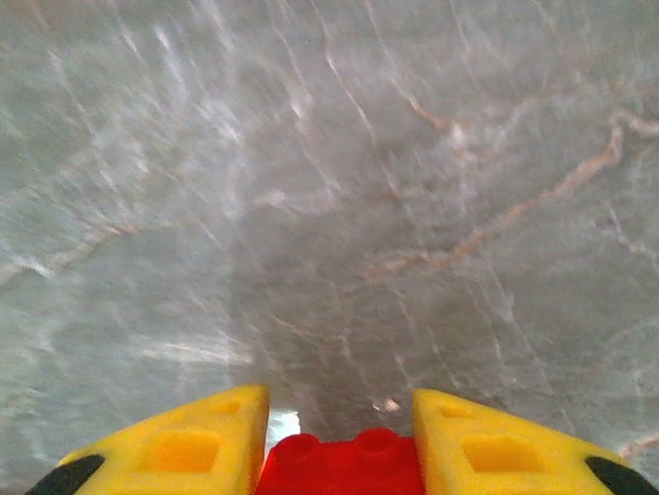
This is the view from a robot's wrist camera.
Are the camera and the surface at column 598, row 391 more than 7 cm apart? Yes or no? yes
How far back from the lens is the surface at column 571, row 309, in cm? The camera is separated from the surface at column 571, row 309 by 9.8 cm.
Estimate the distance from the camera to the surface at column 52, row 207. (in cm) Looking through the camera, the surface at column 52, row 207 is about 11.2 cm away.
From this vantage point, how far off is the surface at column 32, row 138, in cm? The surface at column 32, row 138 lies at roughly 11.0 cm from the camera.
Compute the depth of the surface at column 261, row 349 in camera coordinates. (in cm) The range from the camera to the surface at column 261, row 349 is 10.9 cm.
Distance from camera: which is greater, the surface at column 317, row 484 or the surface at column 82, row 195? Looking at the surface at column 317, row 484 and the surface at column 82, row 195, the one further back is the surface at column 82, row 195.
